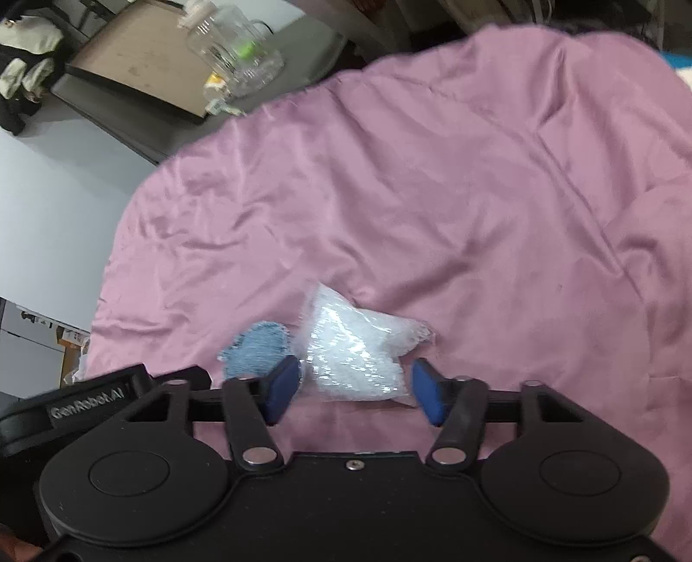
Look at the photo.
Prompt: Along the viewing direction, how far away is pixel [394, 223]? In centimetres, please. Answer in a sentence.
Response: Along the camera's viewing axis, pixel [394, 223] is 20.2 cm out.

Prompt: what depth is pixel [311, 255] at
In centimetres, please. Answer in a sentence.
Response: In camera coordinates, pixel [311, 255] has a depth of 22.6 cm.

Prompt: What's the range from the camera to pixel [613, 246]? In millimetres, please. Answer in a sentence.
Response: The distance between the lens and pixel [613, 246] is 132 mm.

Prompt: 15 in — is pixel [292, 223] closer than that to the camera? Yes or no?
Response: Yes.

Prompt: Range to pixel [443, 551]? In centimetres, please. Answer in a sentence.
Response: Seen from the camera, pixel [443, 551] lies at a depth of 3.4 cm.

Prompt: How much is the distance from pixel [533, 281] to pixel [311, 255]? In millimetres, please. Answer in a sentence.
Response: The actual distance between pixel [533, 281] and pixel [311, 255] is close to 146 mm.

